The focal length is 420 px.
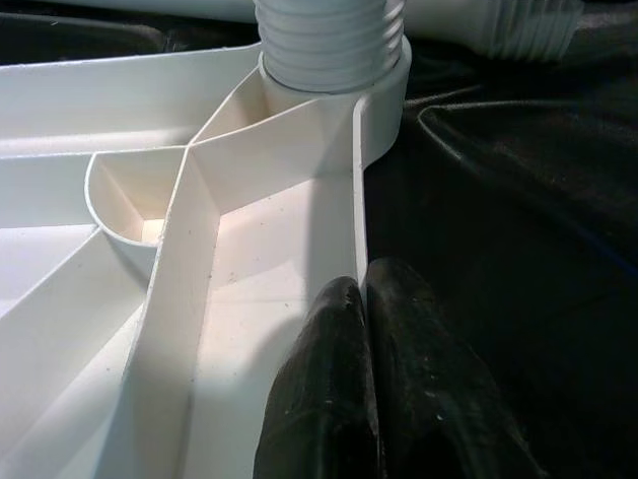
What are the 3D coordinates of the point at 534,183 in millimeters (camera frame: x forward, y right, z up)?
(168, 88, 23)

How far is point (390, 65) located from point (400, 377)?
13.2cm

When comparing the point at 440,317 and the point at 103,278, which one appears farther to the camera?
the point at 103,278

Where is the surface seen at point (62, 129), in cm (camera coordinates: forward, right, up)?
(21.8, -13.6, 5.8)

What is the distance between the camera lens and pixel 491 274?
5.69 inches

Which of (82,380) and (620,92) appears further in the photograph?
(620,92)

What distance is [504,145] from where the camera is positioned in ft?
0.596

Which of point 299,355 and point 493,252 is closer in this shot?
point 299,355

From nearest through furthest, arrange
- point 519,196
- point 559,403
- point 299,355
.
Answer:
point 299,355 → point 559,403 → point 519,196

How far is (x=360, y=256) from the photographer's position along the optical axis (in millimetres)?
106

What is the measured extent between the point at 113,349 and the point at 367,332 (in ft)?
0.355

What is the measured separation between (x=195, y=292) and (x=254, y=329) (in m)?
0.024

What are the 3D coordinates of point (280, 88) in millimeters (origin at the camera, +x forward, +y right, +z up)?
(164, -15, 60)

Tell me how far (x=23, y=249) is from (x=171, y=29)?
16.2 cm

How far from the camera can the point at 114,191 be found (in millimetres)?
170

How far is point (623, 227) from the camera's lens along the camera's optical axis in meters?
0.151

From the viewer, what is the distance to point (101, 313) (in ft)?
0.488

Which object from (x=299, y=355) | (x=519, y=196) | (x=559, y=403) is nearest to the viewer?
(x=299, y=355)

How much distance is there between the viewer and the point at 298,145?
169 millimetres

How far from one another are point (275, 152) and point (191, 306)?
6.9 centimetres

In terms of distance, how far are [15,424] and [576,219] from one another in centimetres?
20.5

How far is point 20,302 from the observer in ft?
0.435

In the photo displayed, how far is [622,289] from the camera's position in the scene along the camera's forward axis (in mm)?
137
